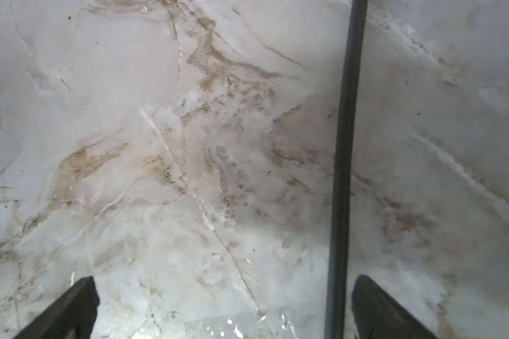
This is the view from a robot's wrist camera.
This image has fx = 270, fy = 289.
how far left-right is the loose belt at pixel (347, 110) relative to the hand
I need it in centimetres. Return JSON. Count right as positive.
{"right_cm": 6.6}

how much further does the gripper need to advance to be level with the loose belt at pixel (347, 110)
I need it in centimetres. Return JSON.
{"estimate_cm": 7.5}

